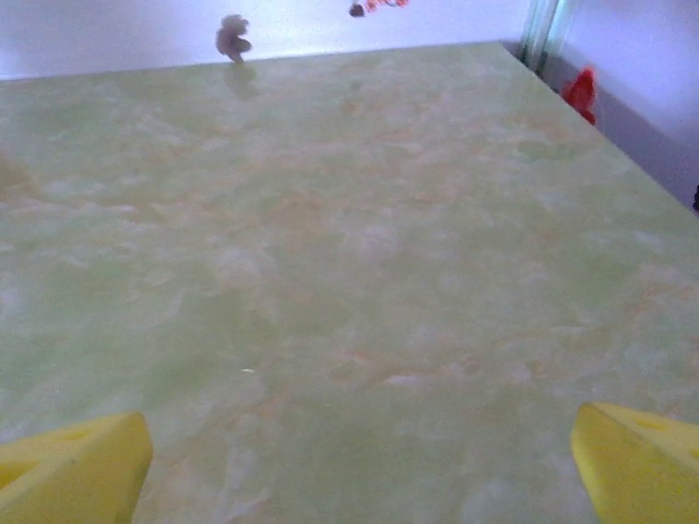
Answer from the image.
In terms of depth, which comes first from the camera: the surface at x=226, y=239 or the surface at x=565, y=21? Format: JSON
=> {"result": "surface at x=226, y=239"}
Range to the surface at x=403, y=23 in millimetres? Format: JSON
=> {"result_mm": 427}
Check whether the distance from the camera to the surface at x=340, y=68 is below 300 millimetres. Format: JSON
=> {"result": false}
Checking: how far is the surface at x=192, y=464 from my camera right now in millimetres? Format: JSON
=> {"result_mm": 162}
